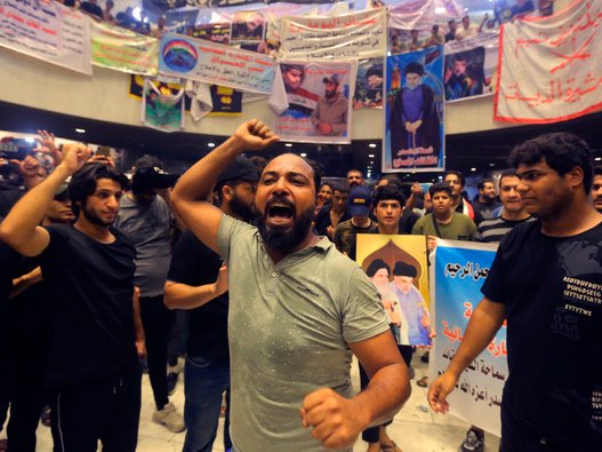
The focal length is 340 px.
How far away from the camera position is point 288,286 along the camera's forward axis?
1.18 meters

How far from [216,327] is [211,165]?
1051 millimetres

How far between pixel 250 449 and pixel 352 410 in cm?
59

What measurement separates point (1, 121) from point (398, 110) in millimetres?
9696

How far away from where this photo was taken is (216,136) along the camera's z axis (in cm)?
961

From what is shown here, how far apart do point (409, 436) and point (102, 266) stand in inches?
110

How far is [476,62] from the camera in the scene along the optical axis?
7368 mm

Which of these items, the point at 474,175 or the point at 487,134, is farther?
the point at 474,175

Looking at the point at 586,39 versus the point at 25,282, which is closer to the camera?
the point at 25,282

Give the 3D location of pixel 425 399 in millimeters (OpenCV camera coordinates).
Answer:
(1287, 1789, 3453)

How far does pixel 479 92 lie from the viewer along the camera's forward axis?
7.52 m

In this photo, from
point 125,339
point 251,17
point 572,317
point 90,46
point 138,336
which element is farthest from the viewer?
point 251,17

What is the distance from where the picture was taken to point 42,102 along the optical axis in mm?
7335

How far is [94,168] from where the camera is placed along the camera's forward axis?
6.43ft

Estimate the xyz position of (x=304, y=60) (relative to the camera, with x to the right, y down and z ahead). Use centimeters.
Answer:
(10, -424, 866)

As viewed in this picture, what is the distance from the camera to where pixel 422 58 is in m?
7.92

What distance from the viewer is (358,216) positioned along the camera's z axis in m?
3.28

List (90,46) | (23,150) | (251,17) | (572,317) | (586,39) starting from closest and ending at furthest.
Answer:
(572,317)
(23,150)
(586,39)
(90,46)
(251,17)

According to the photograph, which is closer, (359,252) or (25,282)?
(25,282)

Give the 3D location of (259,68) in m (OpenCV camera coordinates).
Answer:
(-1.04, -4.03, 8.68)

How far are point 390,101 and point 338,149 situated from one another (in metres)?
3.16

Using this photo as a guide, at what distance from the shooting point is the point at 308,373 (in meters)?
1.12

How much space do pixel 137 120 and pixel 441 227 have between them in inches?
308
